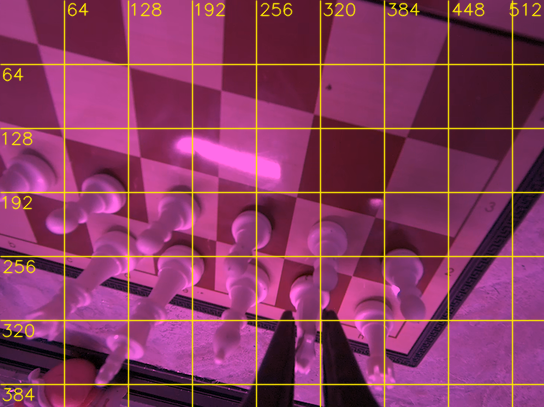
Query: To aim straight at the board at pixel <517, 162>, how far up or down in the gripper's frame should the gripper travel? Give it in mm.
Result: up 56
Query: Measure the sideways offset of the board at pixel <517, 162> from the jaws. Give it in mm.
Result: right 69
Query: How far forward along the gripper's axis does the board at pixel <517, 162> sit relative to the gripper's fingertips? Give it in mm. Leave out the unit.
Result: 13
